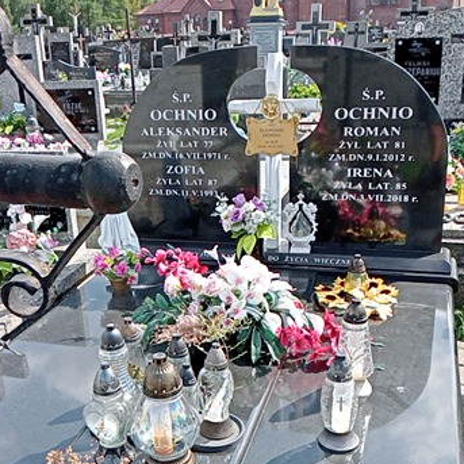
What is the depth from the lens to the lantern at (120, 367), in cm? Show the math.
Edges: (109, 323), (133, 407)
Real span across the line of sight ≈ 25.6 cm
Apparent span = sqrt((133 - 109)^2 + (407 - 323)^2) = 87 px
Focal length ≈ 700 px
Depth = focal length * real span / apparent span = 700 * 25.6 / 87 = 206.0 cm
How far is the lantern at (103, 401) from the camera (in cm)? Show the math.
Edges: (106, 362), (106, 450)
Real span across the line of sight ≈ 24.2 cm
Apparent span = 450 - 362 = 88 px
Depth = focal length * real span / apparent span = 700 * 24.2 / 88 = 192.5 cm
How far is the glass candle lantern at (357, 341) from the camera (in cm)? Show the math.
Edges: (352, 298), (364, 398)
Real span across the line of sight ≈ 32.0 cm
Apparent span = sqrt((364 - 352)^2 + (398 - 298)^2) = 101 px
Depth = focal length * real span / apparent span = 700 * 32.0 / 101 = 221.8 cm
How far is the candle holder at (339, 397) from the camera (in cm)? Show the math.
Edges: (339, 352), (338, 454)
Real span across the line of sight ≈ 28.7 cm
Apparent span = sqrt((339 - 338)^2 + (454 - 352)^2) = 102 px
Depth = focal length * real span / apparent span = 700 * 28.7 / 102 = 197.0 cm
